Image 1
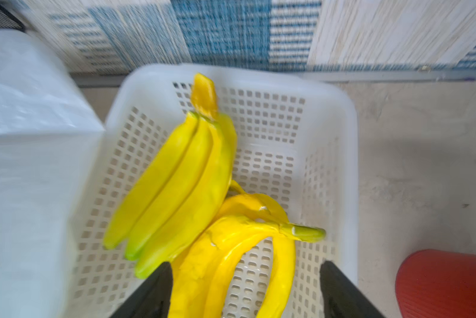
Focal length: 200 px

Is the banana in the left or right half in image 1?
left
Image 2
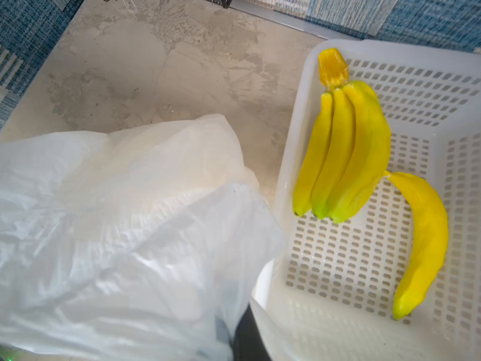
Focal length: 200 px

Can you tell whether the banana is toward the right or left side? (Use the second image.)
right
